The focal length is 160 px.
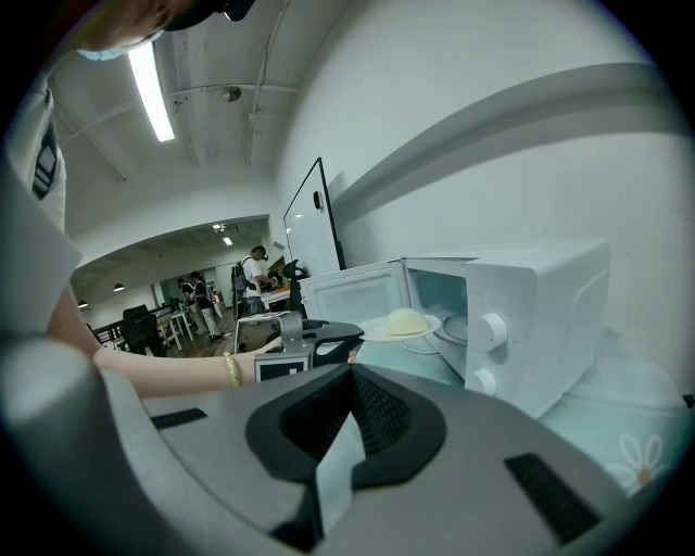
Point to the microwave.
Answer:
(543, 305)

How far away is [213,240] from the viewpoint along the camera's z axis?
3.993m

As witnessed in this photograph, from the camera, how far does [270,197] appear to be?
2667 mm

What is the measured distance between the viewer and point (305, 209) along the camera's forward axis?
4.214 feet

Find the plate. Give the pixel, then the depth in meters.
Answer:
(376, 328), 0.301 meters

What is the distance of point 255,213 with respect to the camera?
254.8 cm

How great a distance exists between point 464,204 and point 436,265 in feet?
1.734

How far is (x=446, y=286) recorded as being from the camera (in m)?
0.535

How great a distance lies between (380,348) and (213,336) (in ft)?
14.603

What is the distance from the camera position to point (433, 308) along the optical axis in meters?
0.536

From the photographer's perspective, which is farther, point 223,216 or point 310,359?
point 223,216

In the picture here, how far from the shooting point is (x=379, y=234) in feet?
3.604

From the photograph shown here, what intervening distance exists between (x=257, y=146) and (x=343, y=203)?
2.237 m

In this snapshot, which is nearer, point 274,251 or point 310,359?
point 310,359

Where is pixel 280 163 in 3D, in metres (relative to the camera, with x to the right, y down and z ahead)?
(-1.058, -1.790, 2.131)

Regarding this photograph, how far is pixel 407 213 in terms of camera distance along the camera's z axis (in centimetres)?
87.0

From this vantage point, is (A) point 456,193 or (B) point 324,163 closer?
(A) point 456,193

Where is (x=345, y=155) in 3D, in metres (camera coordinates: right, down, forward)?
(-0.021, -0.813, 0.936)

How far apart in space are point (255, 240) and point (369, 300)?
16.691 ft
